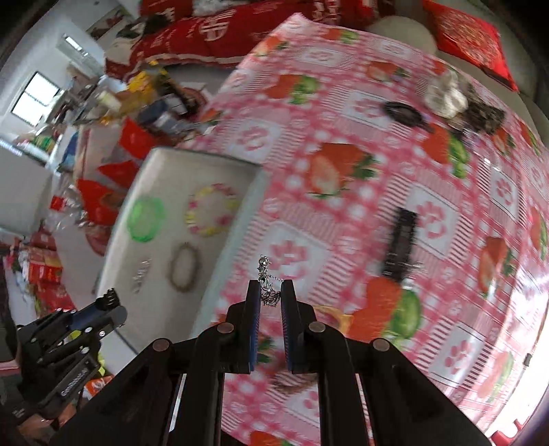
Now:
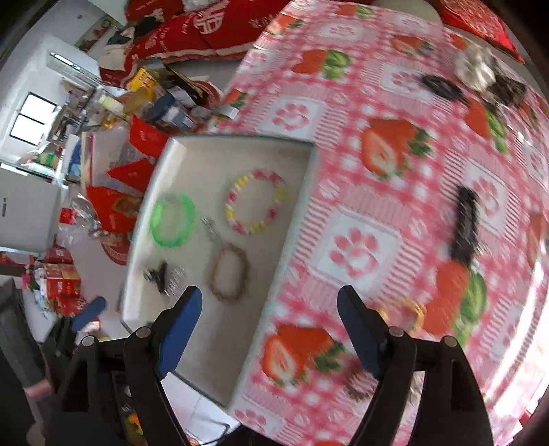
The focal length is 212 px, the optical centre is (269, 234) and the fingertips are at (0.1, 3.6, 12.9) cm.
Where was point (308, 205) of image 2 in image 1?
[251, 217]
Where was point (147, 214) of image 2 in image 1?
[126, 212]
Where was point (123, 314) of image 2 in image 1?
[97, 296]
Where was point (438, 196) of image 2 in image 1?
[375, 217]
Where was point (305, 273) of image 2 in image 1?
[243, 274]
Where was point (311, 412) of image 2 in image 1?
[247, 401]
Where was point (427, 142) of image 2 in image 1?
[372, 166]
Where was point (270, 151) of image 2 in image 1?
[228, 168]
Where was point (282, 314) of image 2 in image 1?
[222, 306]
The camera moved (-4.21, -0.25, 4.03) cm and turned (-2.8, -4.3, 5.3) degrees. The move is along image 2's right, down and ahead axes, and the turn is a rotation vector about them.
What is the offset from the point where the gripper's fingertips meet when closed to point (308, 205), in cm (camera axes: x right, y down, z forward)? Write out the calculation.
In image 1: (251, 217)
Lens distortion: small
With the camera's turn undone = (251, 217) rotated by (2.8, 4.3, -5.3) degrees = (265, 208)
Parallax in x = 265 - 308 = -43 px
Pixels from centre = 265 - 269 = -4 px
Depth = (focal length * move right - pixels from centre * move ahead) / parallax = (212 * (-4.21) - (-4) * 4.03) / (-43) = (-892.52 - (-16.12)) / (-43) = -876.4 / (-43) = 20.4 cm
Right of the camera = (x - centre x) * depth / focal length = (308 - 269) * 20.4 / 212 = 3.8 cm
Down from the camera = (y - centre y) * depth / focal length = (205 - 234) * 20.4 / 212 = -2.8 cm
Offset = (right, down, depth) - fingertips = (3.8, -2.8, 20.4) - (0.1, 3.6, 12.9) = (3.7, -6.4, 7.5) cm
Between the fingers? no
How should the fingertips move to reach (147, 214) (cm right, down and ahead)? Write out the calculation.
In image 1: (126, 212)
Lens distortion: too large to triangulate
Depth ≈ 26.2 cm
Right of the camera ≈ -17.2 cm
Down from the camera ≈ -2.7 cm
Offset = (right, down, depth) - fingertips = (-17.2, -2.7, 26.2) - (0.1, 3.6, 12.9) = (-17.3, -6.3, 13.3) cm
Between the fingers? no
